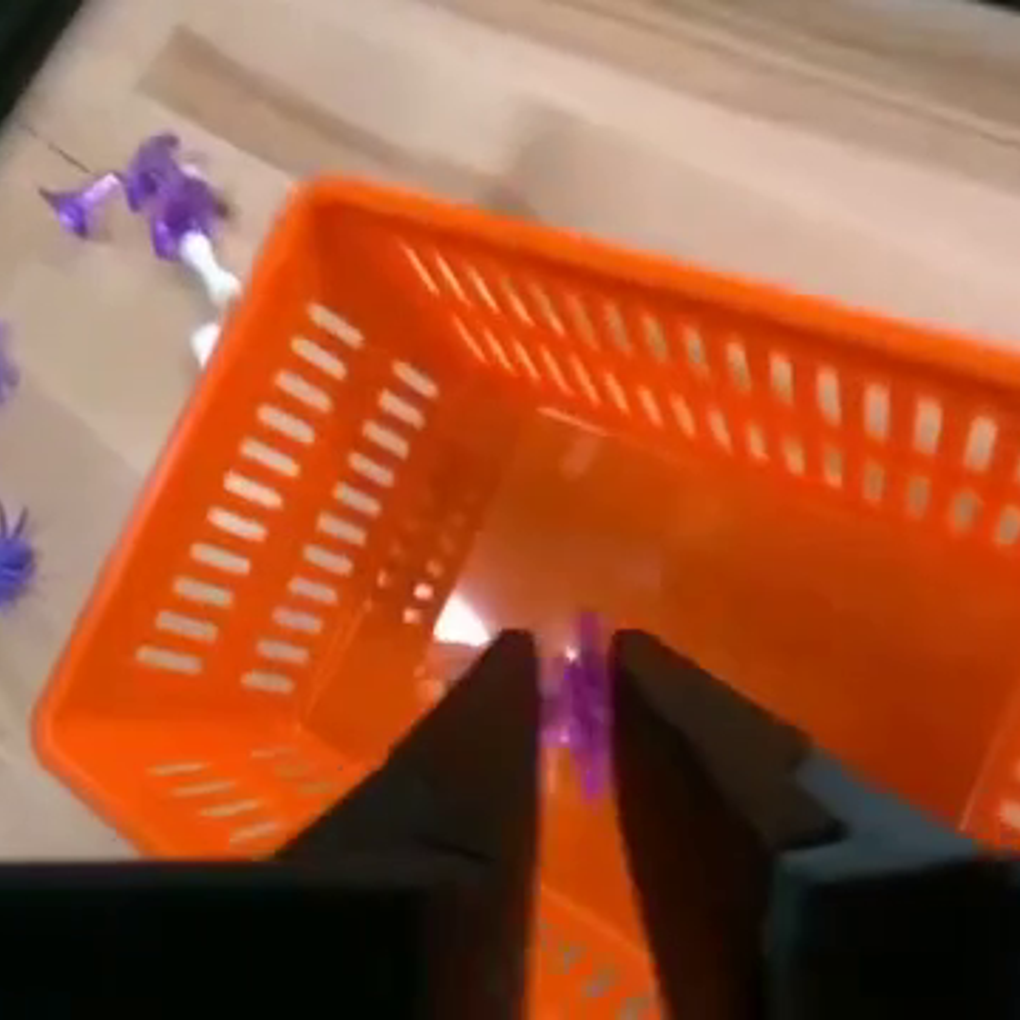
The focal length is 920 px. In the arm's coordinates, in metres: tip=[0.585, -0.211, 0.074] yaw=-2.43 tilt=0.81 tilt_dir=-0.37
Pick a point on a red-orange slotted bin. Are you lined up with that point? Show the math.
Red-orange slotted bin: at (709, 539)
Where the gripper would land if lowered vertically: (719, 720)
Gap right in the picture ≈ 0.002 m
Gap up in the picture ≈ 0.034 m
Picture right, in the arm's axes = (cos(yaw), sin(yaw)) = (cos(-2.43), sin(-2.43)) = (-0.757, -0.653)
Picture up, in the arm's axes = (-sin(yaw), cos(yaw)) = (0.653, -0.757)
Move = gap right × picture right + gap up × picture up = 0.002 × (-0.757, -0.653) + 0.034 × (0.653, -0.757) = (0.021, -0.027) m
New position = tip + move = (0.585, -0.211) + (0.021, -0.027) = (0.606, -0.238) m
Length of the move = √(0.021² + (-0.027)²) = 0.034 m
Lined up (within 0.02 m)? 0.034 ≥ 0.02, so no
